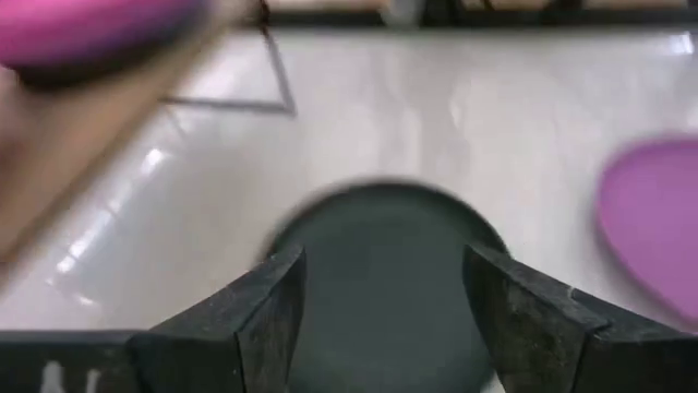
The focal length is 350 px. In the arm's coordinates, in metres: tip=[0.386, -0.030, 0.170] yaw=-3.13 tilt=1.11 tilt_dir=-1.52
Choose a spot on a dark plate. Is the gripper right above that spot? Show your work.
Dark plate: pixel (381, 272)
Going straight down, the gripper lands: below the image
Offset right in the image ≈ 0.000 m
Offset up in the image ≈ 0.105 m
Image right, in the arm's axes = (cos(yaw), sin(yaw)) = (cos(-3.13), sin(-3.13)) = (-1.000, -0.012)
Image up, in the arm's axes = (-sin(yaw), cos(yaw)) = (0.012, -1.000)
Move = offset right × image right + offset up × image up = 0.000 × (-1.000, -0.012) + 0.105 × (0.012, -1.000) = (0.001, -0.105) m
Goal = tip + move = (0.386, -0.030) + (0.001, -0.105) = (0.387, -0.135) m
Length of the move = √(0.001² + (-0.105)²) = 0.105 m
Lined up (within 0.02 m)? 0.105 ≥ 0.02, so no
